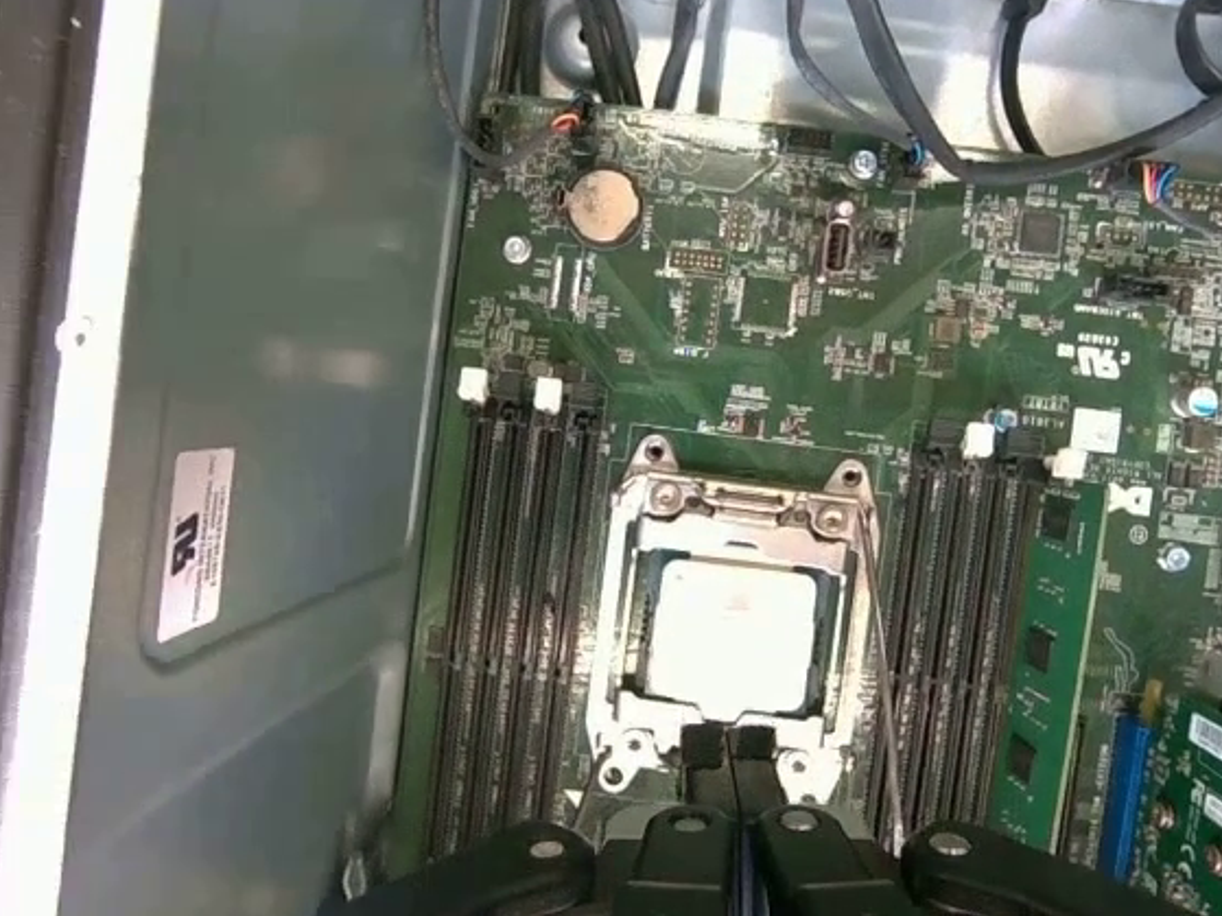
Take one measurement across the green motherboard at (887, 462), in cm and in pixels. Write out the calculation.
Real size ~ 19.0 cm
Opposite edges: (887, 147), (887, 820)
Size in the image = 820 - 147 = 673 px
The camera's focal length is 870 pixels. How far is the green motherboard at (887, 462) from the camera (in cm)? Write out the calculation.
Distance from the camera = focal length * real size / size in the image = 870 * 19.0 / 673 = 24.6 cm
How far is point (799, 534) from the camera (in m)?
0.24
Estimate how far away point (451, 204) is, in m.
0.24
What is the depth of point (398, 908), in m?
0.10
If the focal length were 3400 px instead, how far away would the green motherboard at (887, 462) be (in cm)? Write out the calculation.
Distance from the camera = focal length * real size / size in the image = 3400 * 19.0 / 673 = 96.0 cm
